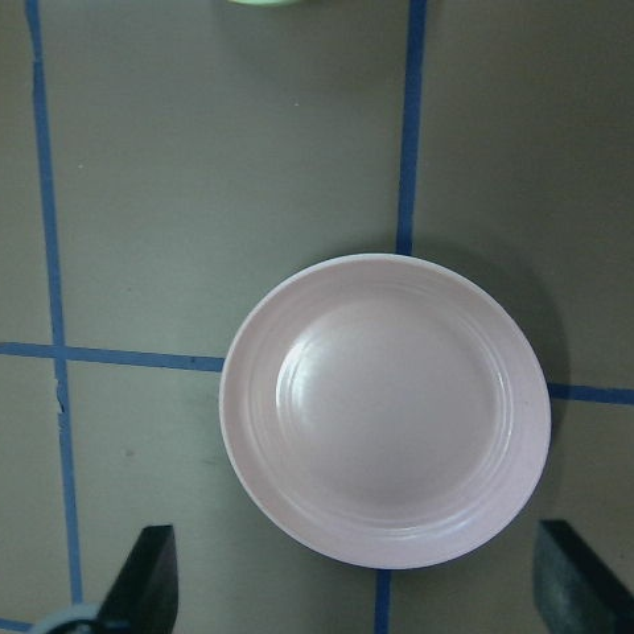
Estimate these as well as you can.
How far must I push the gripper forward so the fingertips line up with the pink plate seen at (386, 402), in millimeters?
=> The gripper's remaining advance to be level with the pink plate seen at (386, 402) is 244 mm.
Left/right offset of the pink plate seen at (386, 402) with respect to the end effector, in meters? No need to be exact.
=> The sideways correction needed to align the end effector with the pink plate seen at (386, 402) is 0.04 m to the right.
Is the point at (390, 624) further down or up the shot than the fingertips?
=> The point at (390, 624) is further down in the shot.
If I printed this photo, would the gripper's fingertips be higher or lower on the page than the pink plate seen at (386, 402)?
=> In the photo, the gripper's fingertips appear lower than the pink plate seen at (386, 402).
